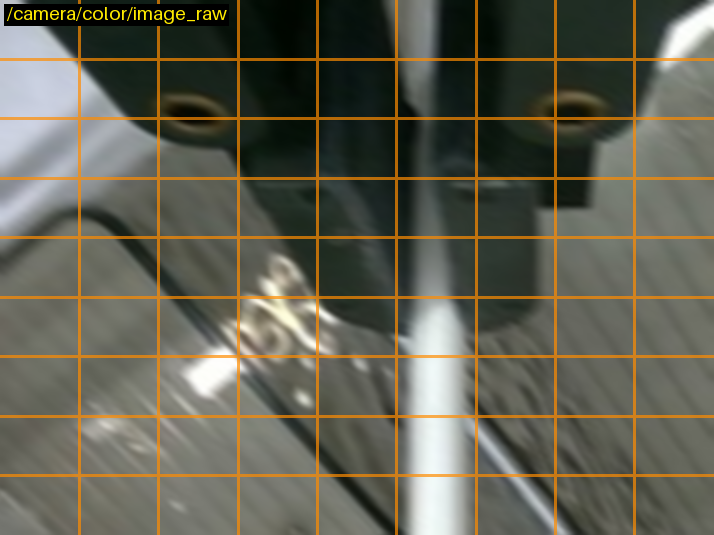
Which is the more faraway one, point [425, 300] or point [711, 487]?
Point [711, 487], by depth.

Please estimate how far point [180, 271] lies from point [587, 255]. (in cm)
About 11.8cm apart.

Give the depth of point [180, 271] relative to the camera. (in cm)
Close to 20.8cm.

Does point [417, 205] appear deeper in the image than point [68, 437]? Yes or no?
No.

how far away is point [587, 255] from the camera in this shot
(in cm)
Depth: 26.1cm.

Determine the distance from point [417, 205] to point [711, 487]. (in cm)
I get 23.5cm.

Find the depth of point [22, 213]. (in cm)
Its depth is about 29.1cm.

